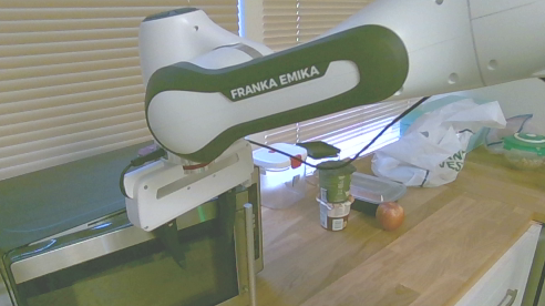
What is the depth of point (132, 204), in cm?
55.2
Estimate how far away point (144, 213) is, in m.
0.55
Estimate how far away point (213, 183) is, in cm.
62.4
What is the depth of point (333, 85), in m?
0.36
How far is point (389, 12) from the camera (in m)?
0.34
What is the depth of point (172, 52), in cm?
48.9
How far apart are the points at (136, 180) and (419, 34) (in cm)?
36.2
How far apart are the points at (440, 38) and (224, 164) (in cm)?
36.5
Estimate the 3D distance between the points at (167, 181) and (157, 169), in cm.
2.0
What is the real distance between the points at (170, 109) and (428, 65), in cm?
22.7
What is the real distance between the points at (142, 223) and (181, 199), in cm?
6.1
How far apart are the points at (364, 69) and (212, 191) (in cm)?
34.1
